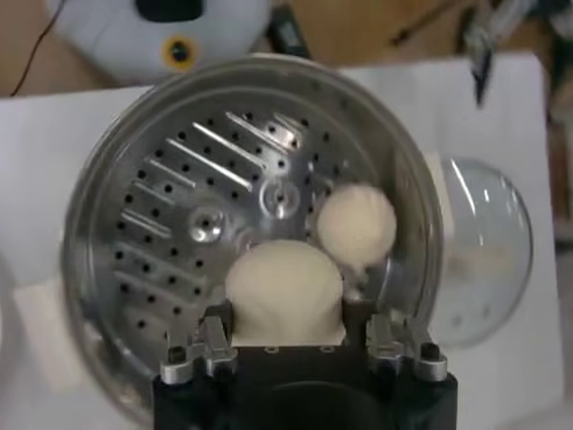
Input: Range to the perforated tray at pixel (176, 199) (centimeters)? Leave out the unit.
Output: 32.9
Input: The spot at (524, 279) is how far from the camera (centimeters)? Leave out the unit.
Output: 64.5
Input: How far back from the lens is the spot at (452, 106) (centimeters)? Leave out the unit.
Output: 58.8
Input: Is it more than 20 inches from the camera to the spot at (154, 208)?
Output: nope
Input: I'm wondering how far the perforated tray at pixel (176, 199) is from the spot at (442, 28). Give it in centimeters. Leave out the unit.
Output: 149.0
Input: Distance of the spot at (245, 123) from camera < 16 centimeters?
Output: nope
